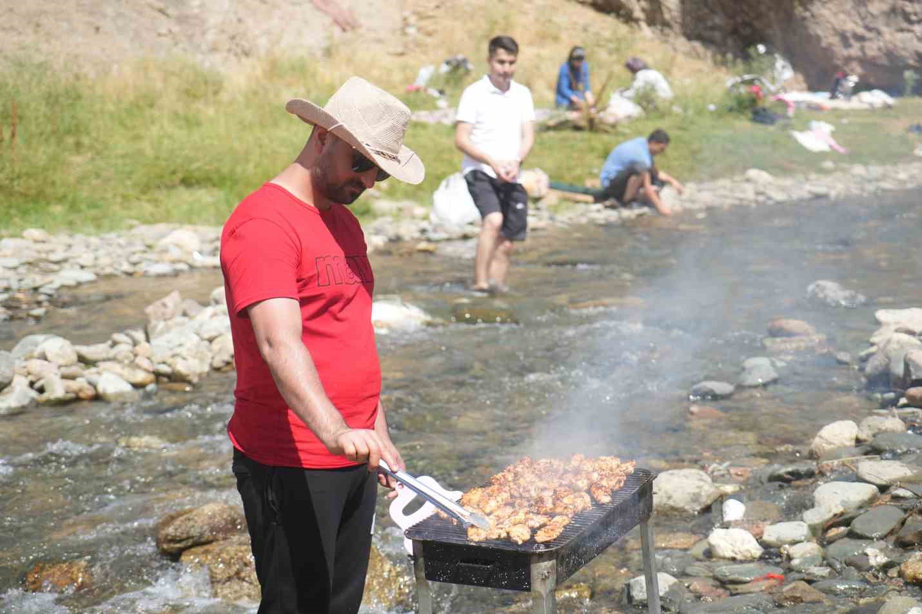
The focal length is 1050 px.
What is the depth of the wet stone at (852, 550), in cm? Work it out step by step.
Endpoints: (824, 556), (873, 541)
Actual span ~ 22.5 cm
Span in the image = sqrt((873 - 824)**2 + (556 - 541)**2) = 51 px
Distance = focal length * actual span / span in the image = 1050 * 22.5 / 51 = 463.2 cm
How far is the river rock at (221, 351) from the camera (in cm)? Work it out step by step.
Endpoints: (222, 335), (222, 368)
Actual span ~ 27.0 cm
Span in the image = 368 - 335 = 33 px
Distance = focal length * actual span / span in the image = 1050 * 27.0 / 33 = 859.1 cm
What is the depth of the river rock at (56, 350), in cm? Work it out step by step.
Endpoints: (38, 345), (78, 361)
Actual span ~ 32.9 cm
Span in the image = sqrt((78 - 38)**2 + (361 - 345)**2) = 43 px
Distance = focal length * actual span / span in the image = 1050 * 32.9 / 43 = 803.4 cm
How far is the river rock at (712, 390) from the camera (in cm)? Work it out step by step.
Endpoints: (690, 390), (735, 390)
Actual span ~ 31.6 cm
Span in the image = 735 - 690 = 45 px
Distance = focal length * actual span / span in the image = 1050 * 31.6 / 45 = 737.3 cm
